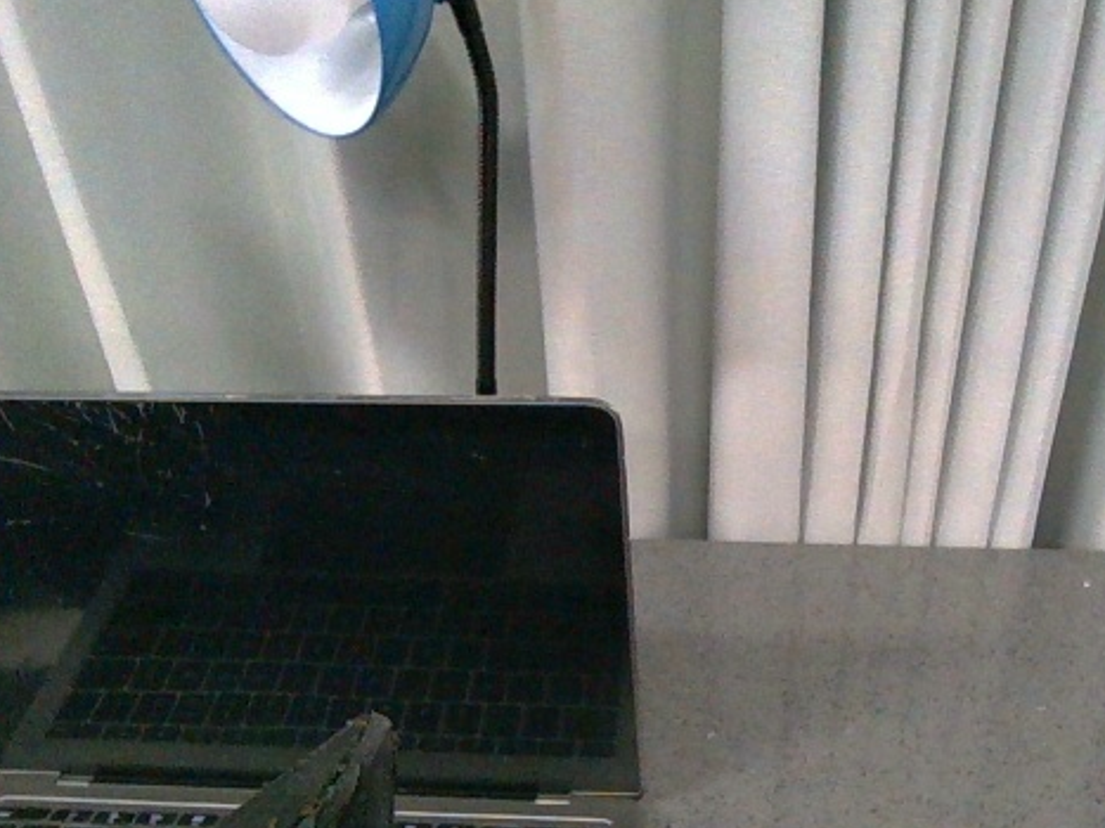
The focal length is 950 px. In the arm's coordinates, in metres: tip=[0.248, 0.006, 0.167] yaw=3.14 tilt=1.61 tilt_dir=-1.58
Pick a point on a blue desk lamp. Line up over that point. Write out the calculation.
Blue desk lamp: at (320, 24)
Where the gripper would land: below the image
Gap right in the image ≈ -0.147 m
Gap up in the image ≈ 0.328 m
Image right, in the arm's axes = (cos(yaw), sin(yaw)) = (cos(3.14), sin(3.14)) = (-1.000, 0.002)
Image up, in the arm's axes = (-sin(yaw), cos(yaw)) = (-0.002, -1.000)
Move = gap right * image right + gap up * image up = -0.147 * (-1.000, 0.002) + 0.328 * (-0.002, -1.000) = (0.146, -0.328) m
Goal = tip + move = (0.248, 0.006) + (0.146, -0.328) = (0.394, -0.322) m
Distance to move = sqrt(0.146^2 + (-0.328)^2) = 0.359 m
Lined up before moving (within 0.02 m)? 0.359 >= 0.02, so no
